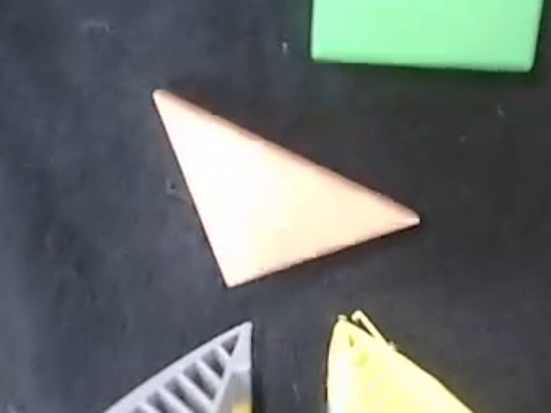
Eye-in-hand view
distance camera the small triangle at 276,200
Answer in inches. Approximately 5.1 in
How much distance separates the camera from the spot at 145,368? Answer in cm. Approximately 14.5 cm
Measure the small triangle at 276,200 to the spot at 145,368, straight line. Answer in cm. Approximately 4.5 cm
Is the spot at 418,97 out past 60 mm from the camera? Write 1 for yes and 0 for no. 1
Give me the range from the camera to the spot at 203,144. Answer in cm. Approximately 12.8 cm
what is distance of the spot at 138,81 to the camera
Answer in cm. Approximately 13.1 cm
